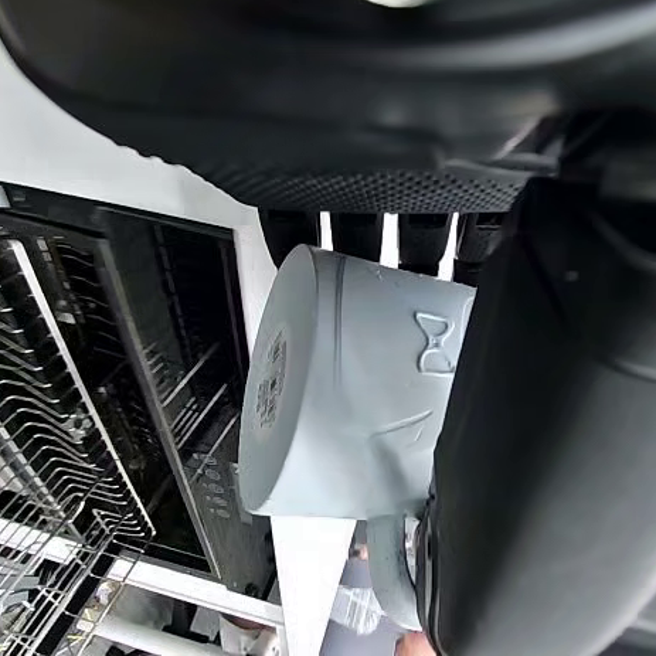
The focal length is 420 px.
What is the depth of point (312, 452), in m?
0.09
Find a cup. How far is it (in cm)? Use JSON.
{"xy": [350, 388], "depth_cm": 9.2}
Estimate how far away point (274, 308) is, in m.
0.12
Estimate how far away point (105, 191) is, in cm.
22.9
